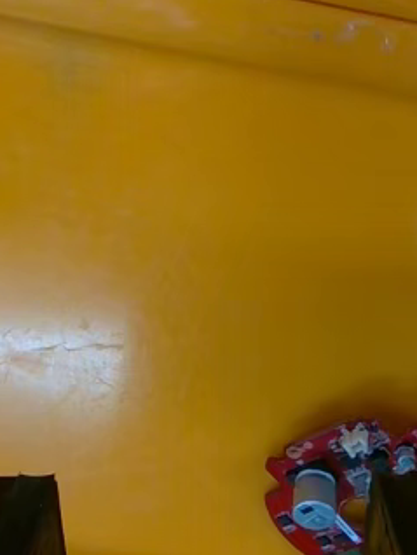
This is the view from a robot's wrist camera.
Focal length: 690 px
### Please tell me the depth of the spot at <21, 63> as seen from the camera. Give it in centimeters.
20.6 cm.

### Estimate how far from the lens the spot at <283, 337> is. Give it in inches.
10.0 in.

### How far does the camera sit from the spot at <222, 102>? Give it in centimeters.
21.1 cm.

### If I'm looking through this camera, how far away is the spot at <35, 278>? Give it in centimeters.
24.5 cm.

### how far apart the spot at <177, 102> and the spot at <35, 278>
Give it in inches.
3.2 in.

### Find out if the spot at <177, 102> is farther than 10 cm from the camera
Yes.

